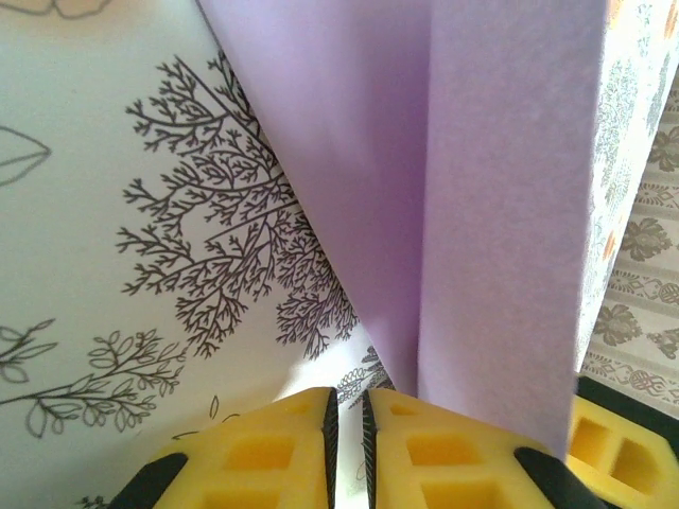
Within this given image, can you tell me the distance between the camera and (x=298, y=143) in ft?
0.26

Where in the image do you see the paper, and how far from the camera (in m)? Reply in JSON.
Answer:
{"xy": [499, 191], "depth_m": 0.067}

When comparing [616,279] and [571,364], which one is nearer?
[571,364]

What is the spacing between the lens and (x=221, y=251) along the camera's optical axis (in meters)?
0.07

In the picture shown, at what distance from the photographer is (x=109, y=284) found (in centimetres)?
6.1

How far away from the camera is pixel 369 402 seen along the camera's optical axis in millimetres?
84

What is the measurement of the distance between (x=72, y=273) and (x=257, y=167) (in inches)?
1.35

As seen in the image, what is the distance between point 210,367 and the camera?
0.08 metres

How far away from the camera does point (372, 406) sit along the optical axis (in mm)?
81

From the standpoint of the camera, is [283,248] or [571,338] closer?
[571,338]

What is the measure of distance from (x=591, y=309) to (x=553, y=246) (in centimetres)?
55.4

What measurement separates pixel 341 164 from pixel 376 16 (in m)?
0.03

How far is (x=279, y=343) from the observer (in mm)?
93

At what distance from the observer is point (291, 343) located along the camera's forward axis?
0.10 meters

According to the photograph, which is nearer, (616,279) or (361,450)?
(361,450)

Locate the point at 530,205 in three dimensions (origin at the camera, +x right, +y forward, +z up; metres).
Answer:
(0.029, 0.063, 0.008)

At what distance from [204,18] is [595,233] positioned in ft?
1.40

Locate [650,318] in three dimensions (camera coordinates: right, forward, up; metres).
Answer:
(0.471, 0.626, -0.097)
